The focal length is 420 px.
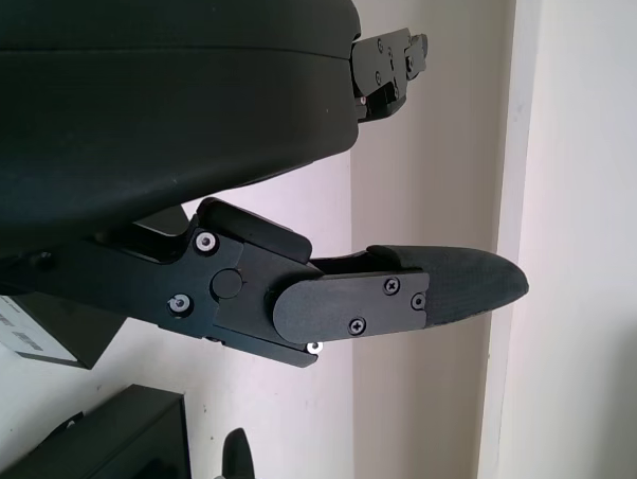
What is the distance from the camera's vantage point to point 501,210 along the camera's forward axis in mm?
469

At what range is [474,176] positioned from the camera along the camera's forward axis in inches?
19.23

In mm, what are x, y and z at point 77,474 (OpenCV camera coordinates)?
(-93, 91, 161)

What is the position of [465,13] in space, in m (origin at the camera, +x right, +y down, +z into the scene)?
(0.159, -0.245, 0.443)

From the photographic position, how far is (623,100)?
46.7cm

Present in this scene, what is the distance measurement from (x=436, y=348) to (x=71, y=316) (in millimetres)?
506

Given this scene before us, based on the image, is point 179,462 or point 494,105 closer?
point 179,462

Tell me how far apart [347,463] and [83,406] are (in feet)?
1.756

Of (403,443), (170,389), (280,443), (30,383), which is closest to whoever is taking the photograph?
(30,383)

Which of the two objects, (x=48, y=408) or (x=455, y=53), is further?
(x=455, y=53)

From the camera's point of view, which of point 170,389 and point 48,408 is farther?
point 170,389

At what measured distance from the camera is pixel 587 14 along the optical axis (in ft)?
1.479

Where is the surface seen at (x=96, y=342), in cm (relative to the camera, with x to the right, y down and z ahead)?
(-8.6, 4.0, 16.1)

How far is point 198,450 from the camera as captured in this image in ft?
0.940

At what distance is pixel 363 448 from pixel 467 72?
565 mm

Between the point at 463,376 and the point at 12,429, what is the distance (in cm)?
53.1

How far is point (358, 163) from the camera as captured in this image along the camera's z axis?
1.718ft

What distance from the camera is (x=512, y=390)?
608 mm

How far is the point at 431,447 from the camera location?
0.625 meters

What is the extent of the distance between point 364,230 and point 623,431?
1.568 ft

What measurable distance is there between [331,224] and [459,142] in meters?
0.178

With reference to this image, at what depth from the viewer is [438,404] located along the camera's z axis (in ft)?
1.963

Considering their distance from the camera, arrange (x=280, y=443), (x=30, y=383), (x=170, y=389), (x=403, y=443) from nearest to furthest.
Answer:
(x=30, y=383)
(x=170, y=389)
(x=280, y=443)
(x=403, y=443)
